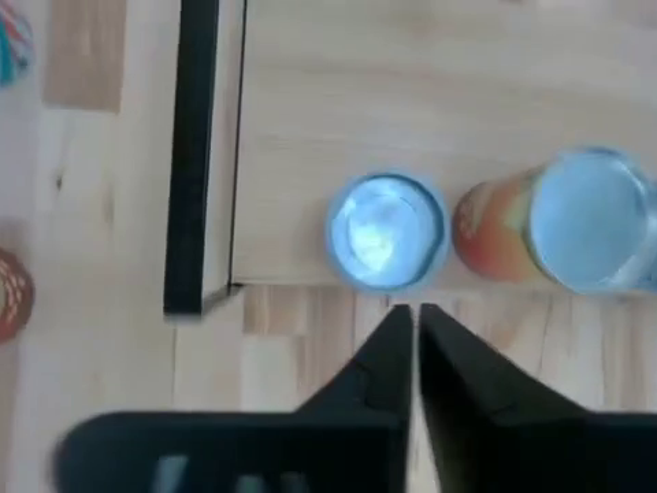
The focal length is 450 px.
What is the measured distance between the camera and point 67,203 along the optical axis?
298mm

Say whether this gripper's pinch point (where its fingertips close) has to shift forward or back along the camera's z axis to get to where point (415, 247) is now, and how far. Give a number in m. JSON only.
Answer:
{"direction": "forward", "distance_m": 0.109}

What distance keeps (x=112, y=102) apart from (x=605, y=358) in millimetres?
397

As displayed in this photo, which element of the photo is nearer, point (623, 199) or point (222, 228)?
point (623, 199)

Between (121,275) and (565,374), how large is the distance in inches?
12.62

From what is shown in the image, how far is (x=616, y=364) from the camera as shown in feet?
1.041

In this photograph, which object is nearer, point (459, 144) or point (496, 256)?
point (496, 256)

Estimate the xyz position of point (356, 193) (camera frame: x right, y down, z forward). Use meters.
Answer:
(0.014, -0.026, 0.215)

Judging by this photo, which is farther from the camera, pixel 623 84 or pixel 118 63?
pixel 118 63

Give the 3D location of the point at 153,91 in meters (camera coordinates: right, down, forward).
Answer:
(-0.116, -0.104, 0.308)

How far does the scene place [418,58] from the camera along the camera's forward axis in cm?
27.3

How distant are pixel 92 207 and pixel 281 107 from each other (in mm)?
140

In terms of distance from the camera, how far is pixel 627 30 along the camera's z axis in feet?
0.911

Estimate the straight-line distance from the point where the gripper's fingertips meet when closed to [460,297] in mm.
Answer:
216

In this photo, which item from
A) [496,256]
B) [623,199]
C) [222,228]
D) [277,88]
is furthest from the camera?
[222,228]

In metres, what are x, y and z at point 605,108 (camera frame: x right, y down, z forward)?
(0.184, -0.092, 0.276)

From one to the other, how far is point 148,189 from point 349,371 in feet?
0.880

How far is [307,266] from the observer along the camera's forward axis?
26.1 cm

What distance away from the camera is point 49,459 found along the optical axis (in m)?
0.292

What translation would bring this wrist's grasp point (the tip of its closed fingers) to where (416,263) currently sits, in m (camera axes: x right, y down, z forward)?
(0.022, -0.011, 0.108)

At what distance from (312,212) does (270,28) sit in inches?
4.54

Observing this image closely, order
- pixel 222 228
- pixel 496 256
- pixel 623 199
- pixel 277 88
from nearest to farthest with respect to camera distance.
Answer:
pixel 623 199, pixel 496 256, pixel 277 88, pixel 222 228

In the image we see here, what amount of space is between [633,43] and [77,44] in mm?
370

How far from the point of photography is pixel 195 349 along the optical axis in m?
0.299

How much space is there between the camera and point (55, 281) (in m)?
0.295

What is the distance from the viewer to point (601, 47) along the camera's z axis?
27.7cm

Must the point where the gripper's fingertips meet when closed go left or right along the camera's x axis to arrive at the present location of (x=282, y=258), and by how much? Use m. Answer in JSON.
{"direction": "left", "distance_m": 0.047}
